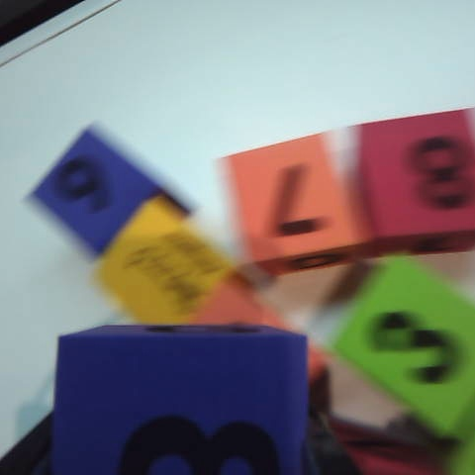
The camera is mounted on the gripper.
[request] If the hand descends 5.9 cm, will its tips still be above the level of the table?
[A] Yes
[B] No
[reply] A
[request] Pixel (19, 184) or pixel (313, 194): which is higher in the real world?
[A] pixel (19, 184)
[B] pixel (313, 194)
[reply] B
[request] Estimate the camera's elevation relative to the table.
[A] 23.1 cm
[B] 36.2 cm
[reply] A
